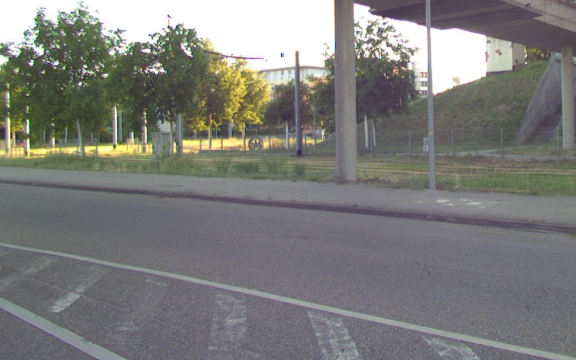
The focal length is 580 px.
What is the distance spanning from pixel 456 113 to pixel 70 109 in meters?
26.5

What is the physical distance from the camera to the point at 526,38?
27.2 meters

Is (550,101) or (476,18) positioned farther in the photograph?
(550,101)

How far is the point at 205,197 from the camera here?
48.3ft

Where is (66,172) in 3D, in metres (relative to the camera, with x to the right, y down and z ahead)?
(-8.97, -0.38, 25.02)

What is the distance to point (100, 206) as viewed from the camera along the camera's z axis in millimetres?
13651

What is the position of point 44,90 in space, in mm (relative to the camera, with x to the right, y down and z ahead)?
(-11483, -4220, 28908)

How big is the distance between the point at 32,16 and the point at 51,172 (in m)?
9.36

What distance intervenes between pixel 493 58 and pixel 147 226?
40.6m

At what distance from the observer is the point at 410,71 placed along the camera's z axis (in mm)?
32041

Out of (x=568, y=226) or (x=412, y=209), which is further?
(x=412, y=209)

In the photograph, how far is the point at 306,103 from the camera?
41128 millimetres

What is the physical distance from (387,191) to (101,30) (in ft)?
71.4

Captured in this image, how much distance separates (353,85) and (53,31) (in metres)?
18.8

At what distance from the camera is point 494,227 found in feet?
31.6

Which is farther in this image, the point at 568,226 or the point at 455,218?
the point at 455,218

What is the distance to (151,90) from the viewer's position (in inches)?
1003

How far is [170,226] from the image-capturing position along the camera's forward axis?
10367 mm

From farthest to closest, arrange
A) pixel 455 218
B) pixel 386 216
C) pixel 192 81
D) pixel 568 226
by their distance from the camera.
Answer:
pixel 192 81
pixel 386 216
pixel 455 218
pixel 568 226

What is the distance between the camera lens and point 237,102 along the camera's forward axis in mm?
56467

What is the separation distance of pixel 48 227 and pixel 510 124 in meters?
33.1

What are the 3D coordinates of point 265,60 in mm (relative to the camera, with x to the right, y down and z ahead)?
(-1233, -6610, 32825)

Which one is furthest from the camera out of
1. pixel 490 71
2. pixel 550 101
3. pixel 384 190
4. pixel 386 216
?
pixel 490 71
